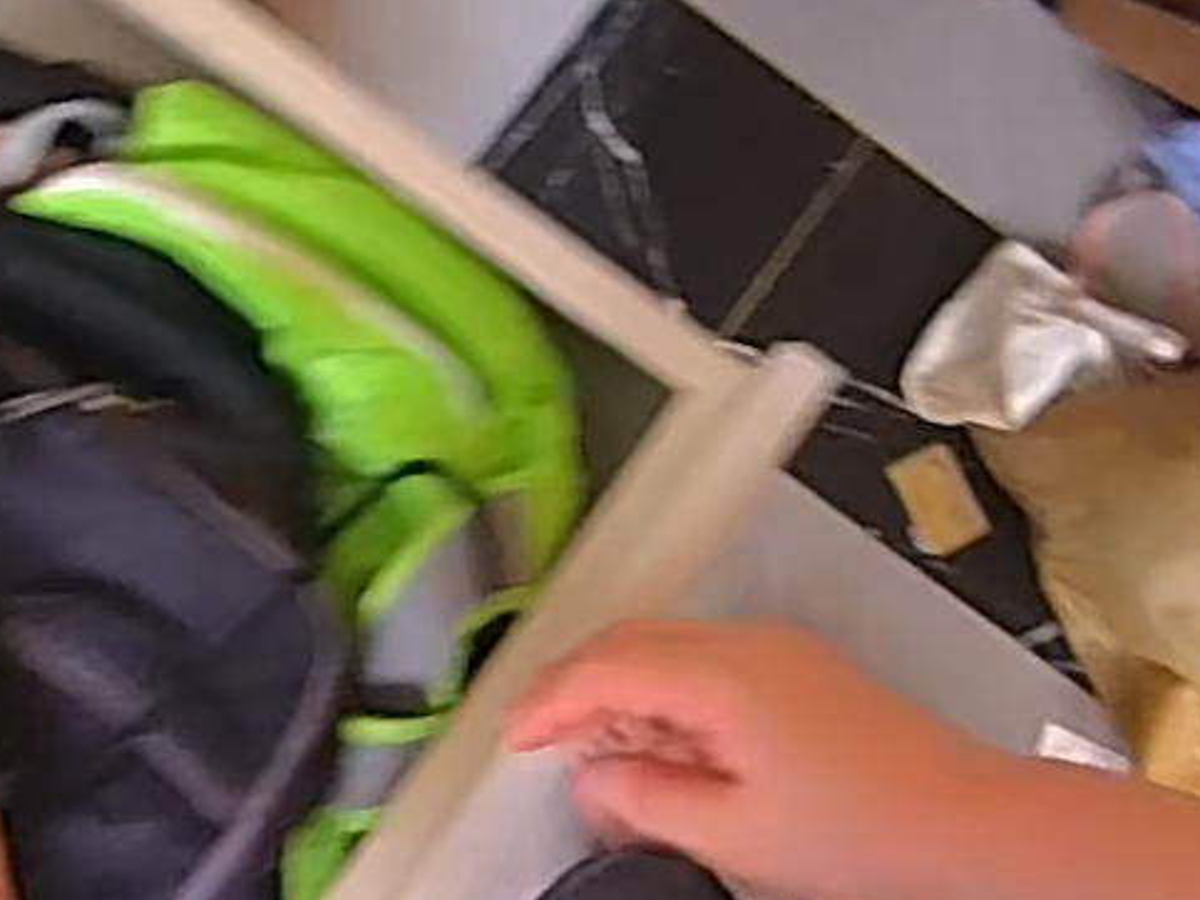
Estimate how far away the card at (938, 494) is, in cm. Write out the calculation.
Opposite edges: (912, 451), (962, 553)
True size ≈ 10.2 cm
Size in the image = √((962 - 912)² + (553 - 451)²) = 114 px
Focal length ≈ 1570 px
Distance from the camera = focal length · true size / size in the image = 1570 · 10.2 / 114 = 140.5 cm
